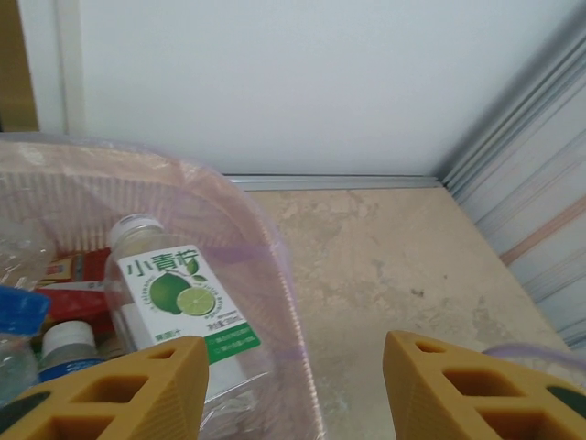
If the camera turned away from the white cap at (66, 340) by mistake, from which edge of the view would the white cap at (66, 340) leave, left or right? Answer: Left
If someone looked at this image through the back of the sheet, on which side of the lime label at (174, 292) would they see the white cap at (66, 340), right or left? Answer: Right
